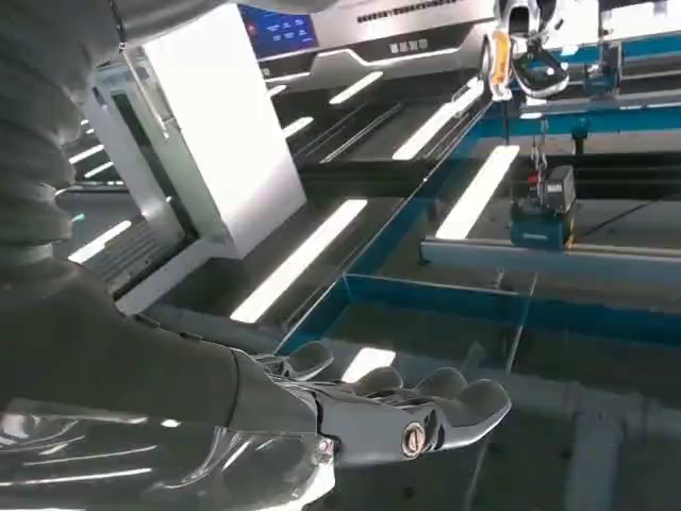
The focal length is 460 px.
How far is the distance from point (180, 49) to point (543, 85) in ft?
7.930

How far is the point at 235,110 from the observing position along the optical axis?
142.31 inches

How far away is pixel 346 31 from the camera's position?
7877mm

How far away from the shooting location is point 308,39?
8260 mm

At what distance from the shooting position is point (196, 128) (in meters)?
3.321

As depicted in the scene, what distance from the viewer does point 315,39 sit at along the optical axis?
27.213 ft

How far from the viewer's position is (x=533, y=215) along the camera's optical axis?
7.162 feet

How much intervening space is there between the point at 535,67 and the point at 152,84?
2.399m

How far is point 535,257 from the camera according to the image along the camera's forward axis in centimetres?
236.1

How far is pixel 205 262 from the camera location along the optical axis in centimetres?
401.9

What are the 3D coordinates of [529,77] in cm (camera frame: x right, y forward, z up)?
(79.7, 187.4, 75.2)

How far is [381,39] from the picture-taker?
24.927ft

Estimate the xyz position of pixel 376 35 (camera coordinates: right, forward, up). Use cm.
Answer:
(60.6, 761.7, 364.2)

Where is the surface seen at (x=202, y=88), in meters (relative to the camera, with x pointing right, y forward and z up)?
(-0.958, 3.347, 1.173)

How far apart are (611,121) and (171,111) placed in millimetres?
3569
